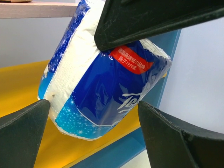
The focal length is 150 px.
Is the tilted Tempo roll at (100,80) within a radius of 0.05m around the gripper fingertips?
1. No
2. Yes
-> 2.
